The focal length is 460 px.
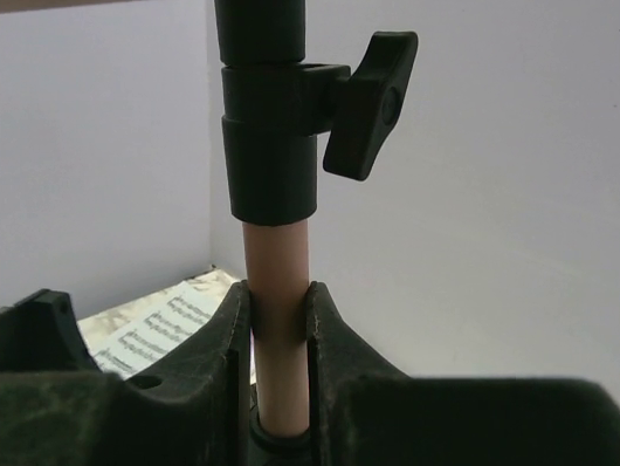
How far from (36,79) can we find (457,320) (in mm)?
628

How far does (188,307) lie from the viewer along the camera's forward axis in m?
0.760

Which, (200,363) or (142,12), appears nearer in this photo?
(200,363)

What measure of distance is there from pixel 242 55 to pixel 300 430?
11.5cm

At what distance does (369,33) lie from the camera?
0.572 m

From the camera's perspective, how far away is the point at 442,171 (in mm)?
549

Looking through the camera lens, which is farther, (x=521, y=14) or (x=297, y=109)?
(x=521, y=14)

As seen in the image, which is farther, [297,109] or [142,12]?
[142,12]

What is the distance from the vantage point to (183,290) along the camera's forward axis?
0.782 metres

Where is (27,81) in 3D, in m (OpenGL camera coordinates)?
(-0.366, 0.196, -0.584)

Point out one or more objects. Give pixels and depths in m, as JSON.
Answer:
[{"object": "black collar", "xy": [268, 127], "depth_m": 0.111}, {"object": "sheet-music page", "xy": [160, 323], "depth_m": 0.712}]

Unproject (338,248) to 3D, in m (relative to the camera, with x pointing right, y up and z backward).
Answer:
(0.043, -0.024, -0.690)

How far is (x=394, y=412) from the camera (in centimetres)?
3.3

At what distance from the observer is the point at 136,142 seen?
72.4 cm

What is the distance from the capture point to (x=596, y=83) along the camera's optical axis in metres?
0.424

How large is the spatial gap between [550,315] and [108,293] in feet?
2.177

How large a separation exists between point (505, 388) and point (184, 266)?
88.6cm

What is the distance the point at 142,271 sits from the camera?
31.93 inches
